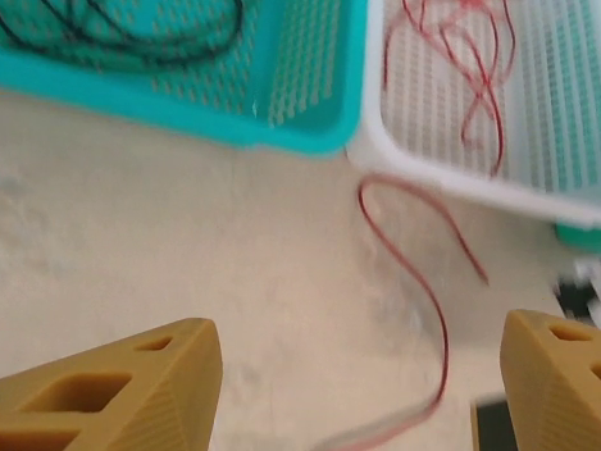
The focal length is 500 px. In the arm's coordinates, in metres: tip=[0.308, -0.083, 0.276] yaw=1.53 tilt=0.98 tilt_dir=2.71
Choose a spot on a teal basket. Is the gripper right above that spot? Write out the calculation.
Teal basket: pixel (285, 89)
Going straight down, the gripper lands at: (139, 360)
Error right in the picture ~ 0.064 m
Error up in the picture ~ 0.187 m
Picture right, in the arm's axes = (cos(yaw), sin(yaw)) = (cos(1.53), sin(1.53)) = (0.041, 0.999)
Picture up, in the arm's axes = (-sin(yaw), cos(yaw)) = (-0.999, 0.041)
Move = error right * picture right + error up * picture up = 0.064 * (0.041, 0.999) + 0.187 * (-0.999, 0.041) = (-0.184, 0.072) m
Target = tip + move = (0.308, -0.083) + (-0.184, 0.072) = (0.124, -0.011) m
Distance to move = sqrt((-0.184)**2 + 0.072**2) = 0.198 m
Lined up (within 0.02 m)? 0.198 >= 0.02, so no
